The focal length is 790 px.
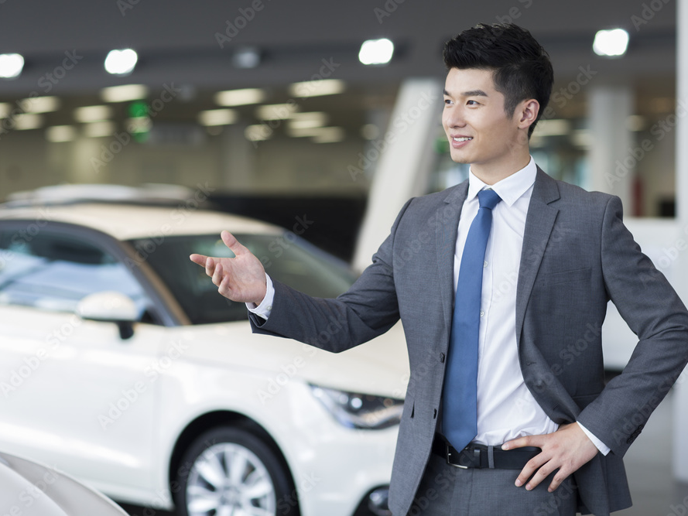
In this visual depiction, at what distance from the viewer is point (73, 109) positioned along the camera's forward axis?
1927 cm

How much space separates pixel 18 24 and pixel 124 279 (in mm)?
6092

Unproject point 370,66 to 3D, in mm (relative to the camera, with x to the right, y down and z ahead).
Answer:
(259, -1895, 7775)

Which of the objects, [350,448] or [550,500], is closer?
[550,500]

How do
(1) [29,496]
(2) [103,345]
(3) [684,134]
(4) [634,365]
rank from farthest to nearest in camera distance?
(3) [684,134] > (2) [103,345] > (1) [29,496] > (4) [634,365]

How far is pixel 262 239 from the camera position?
4040mm

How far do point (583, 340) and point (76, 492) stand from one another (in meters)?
1.37

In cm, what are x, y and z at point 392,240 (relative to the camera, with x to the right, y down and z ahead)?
(11, -4, 185)

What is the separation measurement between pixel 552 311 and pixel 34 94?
930 cm

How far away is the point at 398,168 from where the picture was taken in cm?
773

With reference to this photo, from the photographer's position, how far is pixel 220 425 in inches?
126

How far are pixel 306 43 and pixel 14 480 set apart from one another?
651 cm

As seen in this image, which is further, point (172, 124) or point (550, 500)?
point (172, 124)

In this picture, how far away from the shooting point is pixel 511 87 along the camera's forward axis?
5.42 ft

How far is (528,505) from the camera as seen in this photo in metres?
1.61

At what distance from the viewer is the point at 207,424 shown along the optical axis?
10.7 feet

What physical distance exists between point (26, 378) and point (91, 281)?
523 mm

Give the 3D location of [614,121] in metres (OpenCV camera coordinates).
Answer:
(4.26, -2.14, 12.43)

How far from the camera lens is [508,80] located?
5.40 feet

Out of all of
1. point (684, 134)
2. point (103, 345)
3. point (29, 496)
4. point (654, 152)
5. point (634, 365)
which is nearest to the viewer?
point (634, 365)

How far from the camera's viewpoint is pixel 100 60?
28.1ft

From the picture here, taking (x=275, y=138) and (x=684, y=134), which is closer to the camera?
(x=684, y=134)

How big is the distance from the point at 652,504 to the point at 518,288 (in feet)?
9.42
